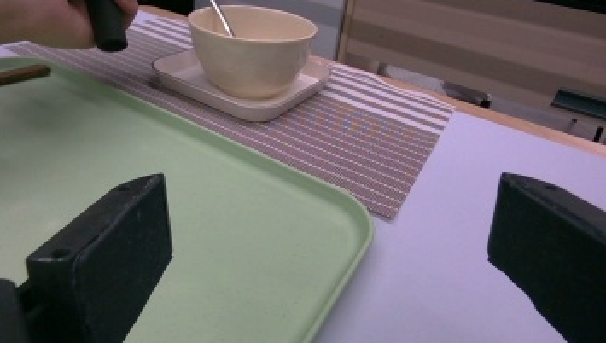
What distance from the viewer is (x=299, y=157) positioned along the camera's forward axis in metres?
0.292

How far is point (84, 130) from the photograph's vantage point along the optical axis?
280 millimetres

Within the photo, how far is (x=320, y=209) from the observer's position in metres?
0.243

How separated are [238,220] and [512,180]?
0.162m

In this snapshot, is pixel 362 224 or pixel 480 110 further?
pixel 480 110

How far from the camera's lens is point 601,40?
44.00 inches

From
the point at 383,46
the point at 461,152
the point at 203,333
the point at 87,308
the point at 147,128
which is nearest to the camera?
the point at 87,308

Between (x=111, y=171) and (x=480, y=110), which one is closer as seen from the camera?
(x=111, y=171)

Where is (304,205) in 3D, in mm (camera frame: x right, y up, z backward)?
(1, -22, -244)

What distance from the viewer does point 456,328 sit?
7.31 inches

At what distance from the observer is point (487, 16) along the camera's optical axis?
123.6 cm

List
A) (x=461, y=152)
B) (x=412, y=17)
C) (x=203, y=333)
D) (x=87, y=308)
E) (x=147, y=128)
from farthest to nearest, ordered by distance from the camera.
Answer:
(x=412, y=17) → (x=461, y=152) → (x=147, y=128) → (x=203, y=333) → (x=87, y=308)

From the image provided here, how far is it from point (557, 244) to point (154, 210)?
0.089 meters

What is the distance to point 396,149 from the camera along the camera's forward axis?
32.5cm

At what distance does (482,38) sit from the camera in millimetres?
1279

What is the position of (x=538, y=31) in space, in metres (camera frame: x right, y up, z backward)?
(0.756, 0.450, -1.187)

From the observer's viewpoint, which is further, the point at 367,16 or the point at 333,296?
the point at 367,16

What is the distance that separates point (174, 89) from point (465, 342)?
12.24 inches

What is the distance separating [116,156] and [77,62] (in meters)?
0.201

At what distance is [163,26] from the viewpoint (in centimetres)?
53.1

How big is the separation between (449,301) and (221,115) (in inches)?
9.24

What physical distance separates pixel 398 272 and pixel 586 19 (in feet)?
4.284

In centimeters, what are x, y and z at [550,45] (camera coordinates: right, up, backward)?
(79.5, 40.6, -118.9)
